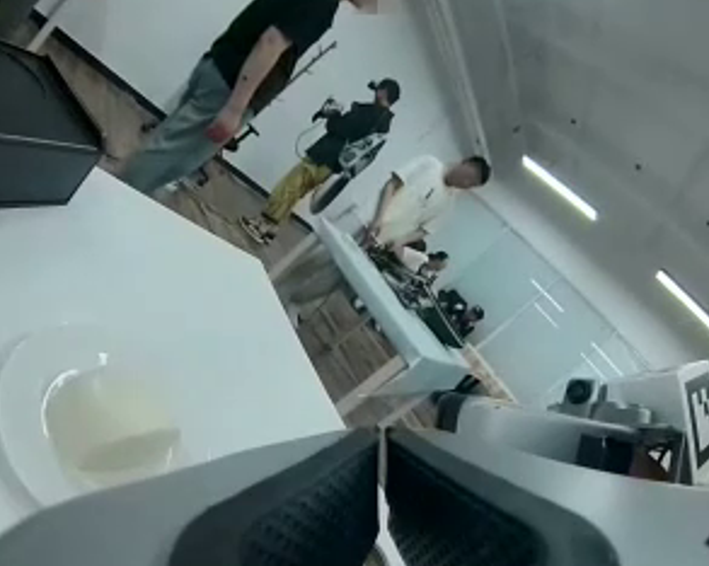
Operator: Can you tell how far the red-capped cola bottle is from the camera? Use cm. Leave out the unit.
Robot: Red-capped cola bottle not found.
Operator: At which pixel can you see the plate, and how far away, in cm?
Robot: (88, 412), 20.4 centimetres
Operator: Find the real distance, not the image one, between the person @ (260, 59) and the spot at (151, 458). Use cm. Leave out the unit.
Robot: 122.1
Operator: Which is nearer to us in this shot, the spot at (231, 451) or the spot at (656, 52)?
Robot: spot at (231, 451)
Operator: Could you estimate how far the spot at (310, 429) is from the camera? Use cm. Leave out the unit.
Robot: 41.3
